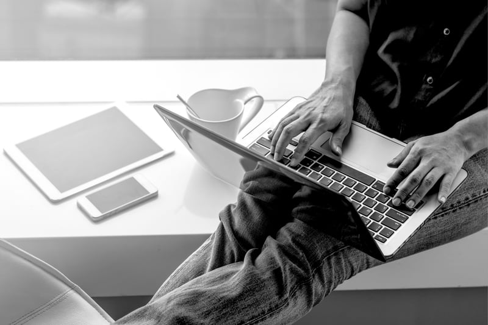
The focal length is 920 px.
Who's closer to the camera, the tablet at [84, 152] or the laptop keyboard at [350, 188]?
the laptop keyboard

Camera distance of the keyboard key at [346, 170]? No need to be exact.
4ft

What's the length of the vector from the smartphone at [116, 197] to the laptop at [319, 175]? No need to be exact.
1ft

